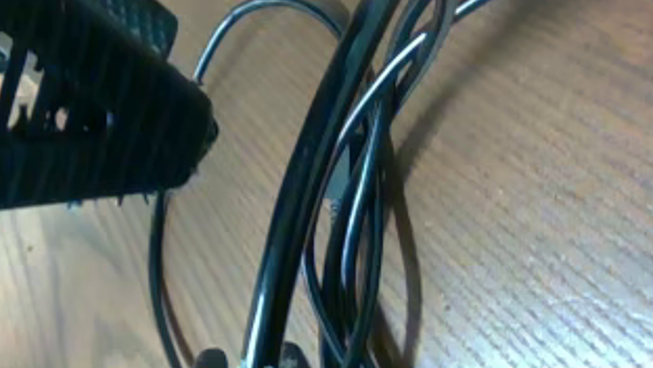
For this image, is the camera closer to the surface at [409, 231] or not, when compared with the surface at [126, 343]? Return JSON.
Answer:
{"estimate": true}
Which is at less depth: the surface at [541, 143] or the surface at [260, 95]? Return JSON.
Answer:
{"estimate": "surface at [541, 143]"}
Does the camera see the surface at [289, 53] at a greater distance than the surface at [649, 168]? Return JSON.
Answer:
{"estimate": true}
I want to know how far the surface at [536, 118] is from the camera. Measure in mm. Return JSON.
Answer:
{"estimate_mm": 184}
